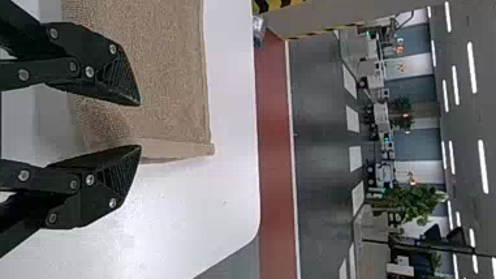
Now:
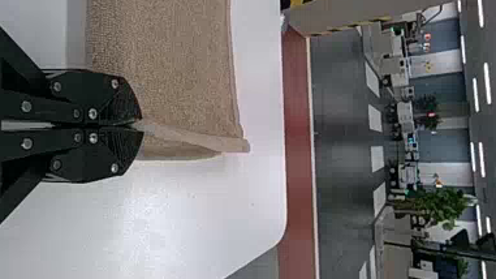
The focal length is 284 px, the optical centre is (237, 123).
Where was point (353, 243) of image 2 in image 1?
[333, 241]
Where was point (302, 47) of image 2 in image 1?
[281, 50]
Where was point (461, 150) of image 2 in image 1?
[433, 149]
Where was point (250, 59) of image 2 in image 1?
[222, 64]
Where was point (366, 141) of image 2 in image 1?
[344, 141]
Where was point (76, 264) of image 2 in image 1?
[44, 264]
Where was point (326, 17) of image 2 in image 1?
[303, 21]
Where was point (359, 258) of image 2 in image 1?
[339, 255]
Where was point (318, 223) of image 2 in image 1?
[298, 223]
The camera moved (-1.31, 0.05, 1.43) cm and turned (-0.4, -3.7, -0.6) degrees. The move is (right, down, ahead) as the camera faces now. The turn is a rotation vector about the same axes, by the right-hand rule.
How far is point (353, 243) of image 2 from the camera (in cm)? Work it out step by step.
In image 1: (333, 241)
Lens distortion: small
Without the rotation = (333, 241) rotated by (0.4, 3.7, 0.6) degrees = (352, 243)
Shift in x = 352 - 353 = -1 px, too small to triangulate
Depth by eye ≈ 435.6 cm
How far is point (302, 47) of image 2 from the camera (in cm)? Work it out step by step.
In image 1: (281, 50)
Lens distortion: small
Without the rotation = (281, 50) rotated by (0.4, 3.7, 0.6) degrees = (301, 48)
Shift in x = 301 - 302 = -1 px, too small to triangulate
Depth by eye ≈ 307.9 cm
